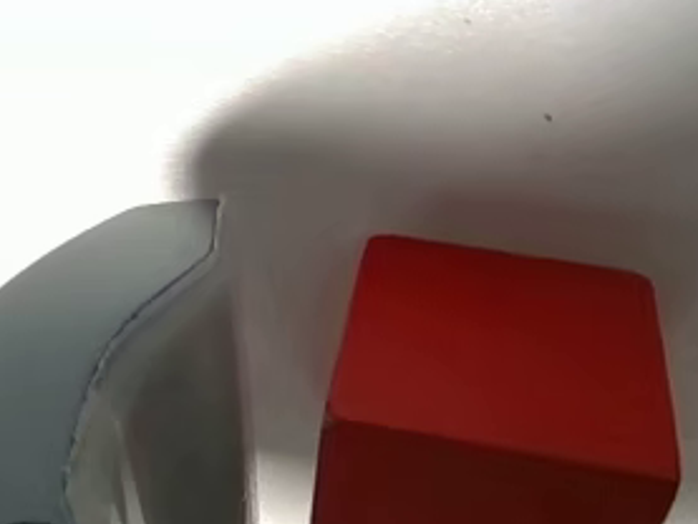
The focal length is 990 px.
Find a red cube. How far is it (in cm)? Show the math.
Location: (497, 469)
Edge pixels: (327, 412), (677, 453)
Apparent size = √((677 - 327)² + (453 - 412)²) = 352 px
Real size ≈ 4.0 cm
Distance from the camera = focal length · real size / apparent size = 990 · 4.0 / 352 = 11.2 cm
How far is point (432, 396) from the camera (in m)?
0.12
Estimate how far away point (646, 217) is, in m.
0.13
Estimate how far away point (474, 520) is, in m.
0.12
